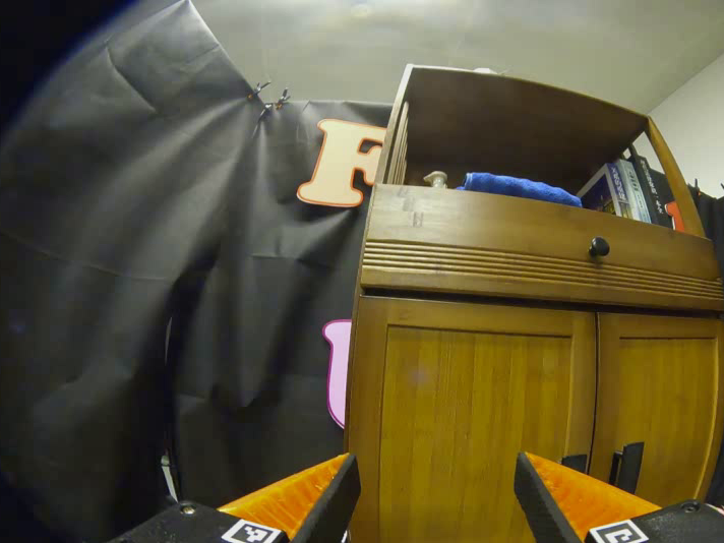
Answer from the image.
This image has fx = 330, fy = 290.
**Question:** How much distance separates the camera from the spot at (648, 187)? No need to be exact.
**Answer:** Approximately 44 centimeters

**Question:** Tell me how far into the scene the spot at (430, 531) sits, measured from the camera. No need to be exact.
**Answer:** Approximately 23 centimeters

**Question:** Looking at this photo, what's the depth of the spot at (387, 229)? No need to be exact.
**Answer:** Approximately 35 centimeters

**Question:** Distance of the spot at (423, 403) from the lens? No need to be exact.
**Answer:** Approximately 29 centimeters

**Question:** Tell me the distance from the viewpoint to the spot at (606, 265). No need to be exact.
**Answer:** Approximately 30 centimeters

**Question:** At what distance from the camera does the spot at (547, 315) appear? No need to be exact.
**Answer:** Approximately 30 centimeters

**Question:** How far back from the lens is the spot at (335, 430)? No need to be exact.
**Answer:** Approximately 62 centimeters

